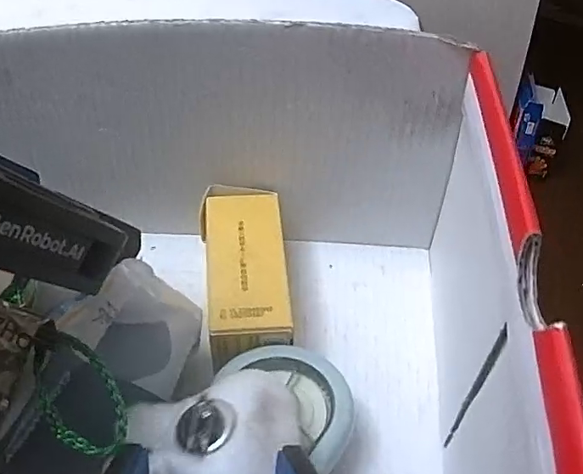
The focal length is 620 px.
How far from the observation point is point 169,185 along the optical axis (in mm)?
275

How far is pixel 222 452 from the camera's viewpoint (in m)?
0.157

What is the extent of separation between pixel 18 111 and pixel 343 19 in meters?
0.279

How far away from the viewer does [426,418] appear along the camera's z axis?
235 mm

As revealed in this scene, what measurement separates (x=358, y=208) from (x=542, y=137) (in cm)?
123.5

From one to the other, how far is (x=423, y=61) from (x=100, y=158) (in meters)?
0.140

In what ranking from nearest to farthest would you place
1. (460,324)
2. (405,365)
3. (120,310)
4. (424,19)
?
(120,310) < (460,324) < (405,365) < (424,19)

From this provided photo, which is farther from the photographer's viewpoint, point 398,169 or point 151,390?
point 398,169

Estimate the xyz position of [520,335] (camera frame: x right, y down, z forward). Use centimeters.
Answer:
(5.9, 2.4, 15.3)

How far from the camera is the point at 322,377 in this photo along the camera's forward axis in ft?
0.714

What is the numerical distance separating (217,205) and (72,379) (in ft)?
0.358

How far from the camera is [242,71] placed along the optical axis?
234 mm

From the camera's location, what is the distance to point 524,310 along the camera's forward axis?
15.3 cm

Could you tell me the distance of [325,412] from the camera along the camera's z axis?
0.693ft

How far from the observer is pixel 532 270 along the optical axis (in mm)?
157

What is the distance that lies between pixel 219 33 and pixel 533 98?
125.1 centimetres

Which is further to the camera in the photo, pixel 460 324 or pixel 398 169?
pixel 398 169

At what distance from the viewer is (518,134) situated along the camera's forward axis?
4.469 ft

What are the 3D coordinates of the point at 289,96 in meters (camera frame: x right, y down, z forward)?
(0.000, -0.054, 0.240)

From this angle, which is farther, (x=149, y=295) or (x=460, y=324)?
(x=460, y=324)

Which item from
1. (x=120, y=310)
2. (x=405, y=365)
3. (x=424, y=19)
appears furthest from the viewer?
(x=424, y=19)

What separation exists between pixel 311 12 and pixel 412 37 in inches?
10.19

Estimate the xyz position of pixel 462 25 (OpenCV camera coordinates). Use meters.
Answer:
(0.354, -0.434, 1.217)
